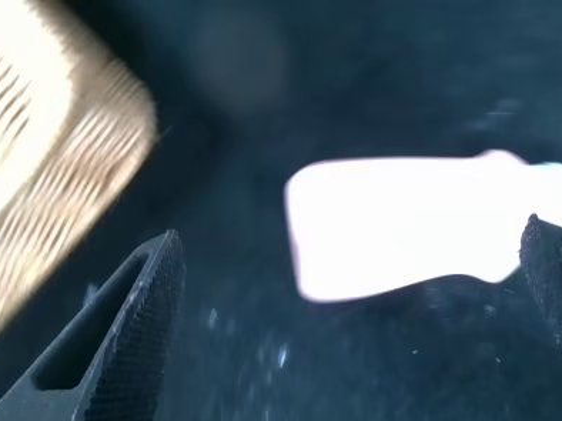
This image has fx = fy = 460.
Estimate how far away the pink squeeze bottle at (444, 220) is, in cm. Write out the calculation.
True size: about 4.6 cm
Endpoints: (438, 157), (450, 275)
Size in the image = sqrt((450 - 438)^2 + (275 - 157)^2) = 119 px
Depth = focal length * true size / size in the image = 460 * 4.6 / 119 = 17.8 cm
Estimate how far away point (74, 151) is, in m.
0.161
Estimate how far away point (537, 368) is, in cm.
20.4
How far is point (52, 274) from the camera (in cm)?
21.1
